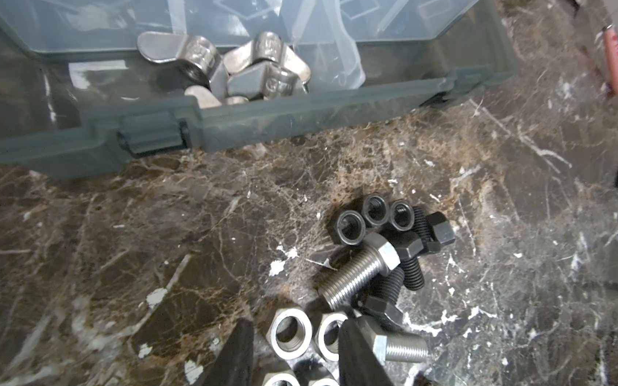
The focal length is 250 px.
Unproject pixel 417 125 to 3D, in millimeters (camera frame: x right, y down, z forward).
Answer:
(90, -53, 211)

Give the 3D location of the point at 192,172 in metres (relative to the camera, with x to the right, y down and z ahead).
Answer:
(-0.067, -0.011, 0.138)

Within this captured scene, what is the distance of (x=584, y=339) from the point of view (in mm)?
237

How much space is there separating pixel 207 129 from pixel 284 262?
0.083 meters

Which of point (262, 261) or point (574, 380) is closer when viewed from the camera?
point (262, 261)

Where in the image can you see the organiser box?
[289, 114]

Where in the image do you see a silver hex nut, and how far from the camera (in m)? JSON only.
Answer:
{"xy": [291, 330], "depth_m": 0.141}

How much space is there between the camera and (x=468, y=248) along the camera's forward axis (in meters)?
0.205

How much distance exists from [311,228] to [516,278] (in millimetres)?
191

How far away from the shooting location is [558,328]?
227mm

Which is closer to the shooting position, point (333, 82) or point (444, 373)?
point (333, 82)

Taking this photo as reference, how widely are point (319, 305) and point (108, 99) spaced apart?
0.529ft

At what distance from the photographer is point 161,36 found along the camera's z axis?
0.126 metres

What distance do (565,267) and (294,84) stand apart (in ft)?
0.980

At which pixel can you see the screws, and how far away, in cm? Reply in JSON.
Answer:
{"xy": [353, 280], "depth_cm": 14.4}

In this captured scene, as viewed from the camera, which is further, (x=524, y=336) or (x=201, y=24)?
(x=524, y=336)

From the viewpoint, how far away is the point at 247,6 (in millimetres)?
130

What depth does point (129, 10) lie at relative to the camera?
111 mm

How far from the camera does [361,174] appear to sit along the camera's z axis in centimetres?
18.0

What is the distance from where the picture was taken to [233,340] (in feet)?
0.260
